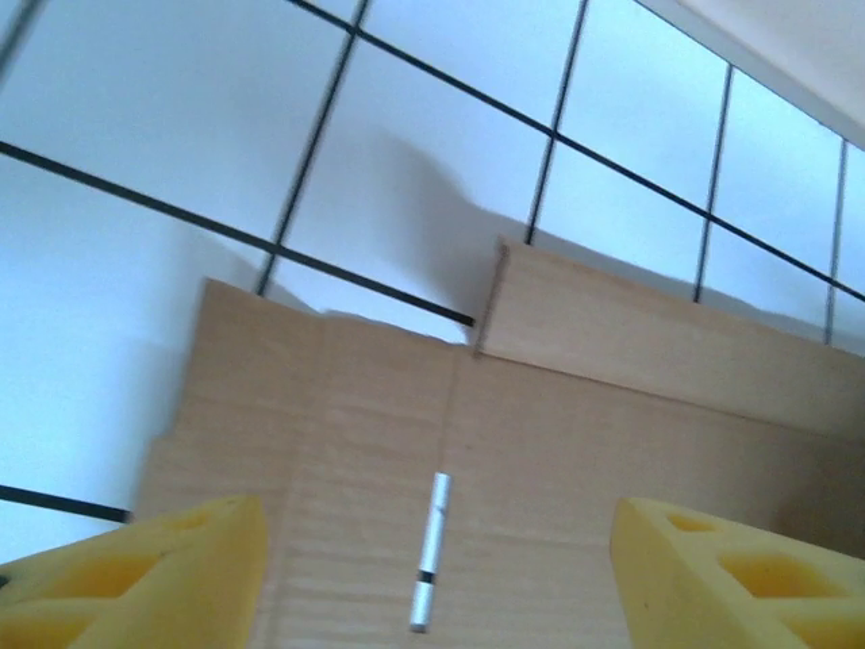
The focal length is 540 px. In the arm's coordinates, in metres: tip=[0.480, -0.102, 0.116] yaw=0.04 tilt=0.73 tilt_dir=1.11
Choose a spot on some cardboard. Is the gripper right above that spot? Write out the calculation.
Cardboard: at (331, 415)
Spot straight below the gripper: (316, 468)
Error right in the image ≈ 0.005 m
Error up in the image ≈ 0.019 m
Image right, in the arm's axes = (cos(yaw), sin(yaw)) = (cos(0.04), sin(0.04)) = (0.999, 0.040)
Image up, in the arm's axes = (-sin(yaw), cos(yaw)) = (-0.040, 0.999)
Move = error right · image right + error up · image up = 0.005 · (0.999, 0.040) + 0.019 · (-0.040, 0.999) = (0.004, 0.019) m
Goal = tip + move = (0.480, -0.102) + (0.004, 0.019) = (0.484, -0.083) m
Distance to move = √(0.004² + 0.019²) = 0.019 m
Lined up (within 0.02 m)? 0.019 < 0.02, so yes
